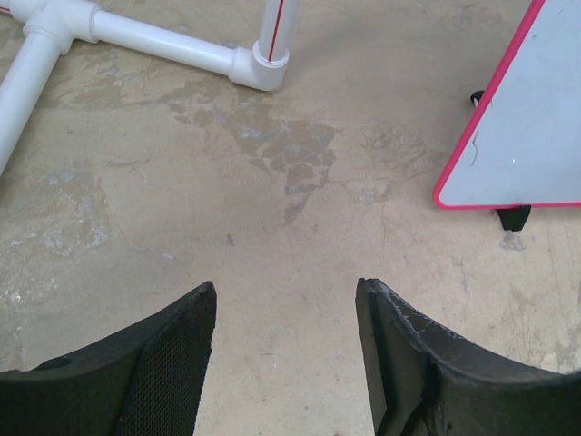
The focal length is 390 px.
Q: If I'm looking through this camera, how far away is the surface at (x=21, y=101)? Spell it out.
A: thirty-two centimetres
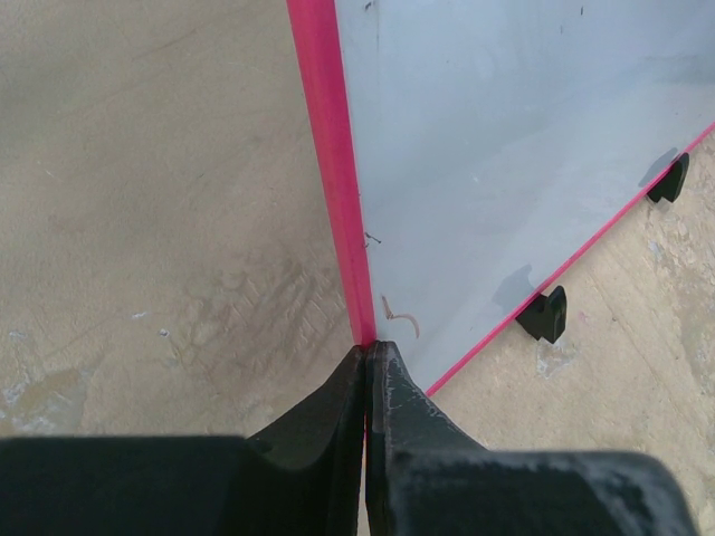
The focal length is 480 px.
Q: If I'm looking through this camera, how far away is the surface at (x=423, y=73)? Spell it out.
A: ten centimetres
